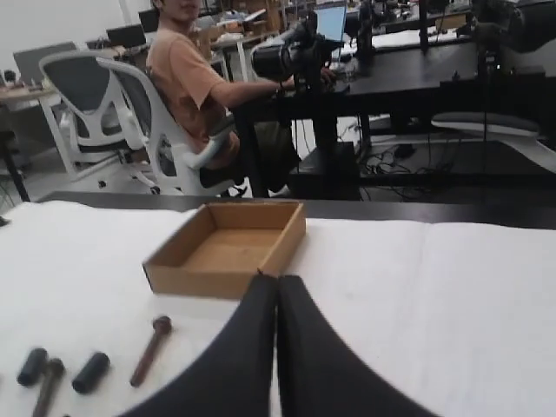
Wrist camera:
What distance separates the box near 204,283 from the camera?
around 18.6 inches
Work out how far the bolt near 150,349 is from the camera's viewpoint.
around 16.2 inches
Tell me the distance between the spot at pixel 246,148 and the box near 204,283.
around 46.0 inches
